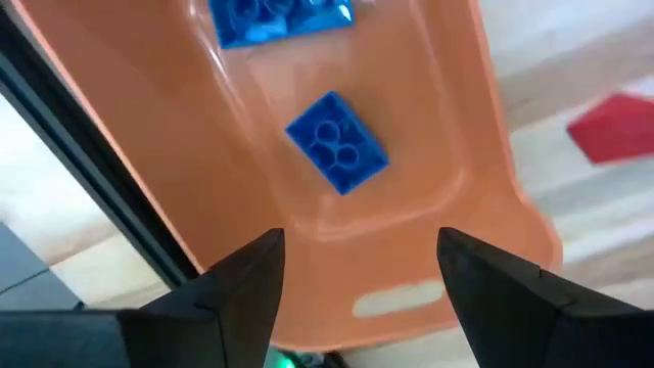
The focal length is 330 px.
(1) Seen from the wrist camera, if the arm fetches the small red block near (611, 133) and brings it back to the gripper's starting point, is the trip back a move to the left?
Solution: yes
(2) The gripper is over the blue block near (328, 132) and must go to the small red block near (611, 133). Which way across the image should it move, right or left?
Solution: right
